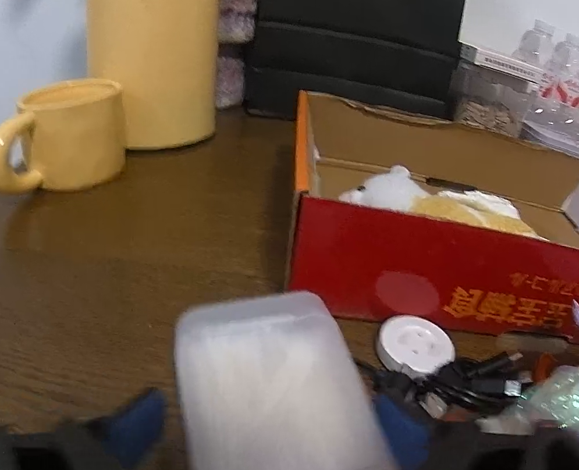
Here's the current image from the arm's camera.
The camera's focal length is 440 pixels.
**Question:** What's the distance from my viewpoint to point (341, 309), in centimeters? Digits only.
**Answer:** 22.9

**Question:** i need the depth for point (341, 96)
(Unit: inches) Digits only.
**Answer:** 21.4

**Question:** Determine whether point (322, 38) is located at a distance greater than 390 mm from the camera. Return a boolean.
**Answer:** True

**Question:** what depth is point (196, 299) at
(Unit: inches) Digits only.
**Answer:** 9.3

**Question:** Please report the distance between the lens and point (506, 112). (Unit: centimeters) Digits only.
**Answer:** 52.7

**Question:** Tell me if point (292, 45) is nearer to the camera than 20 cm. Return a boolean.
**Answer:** False

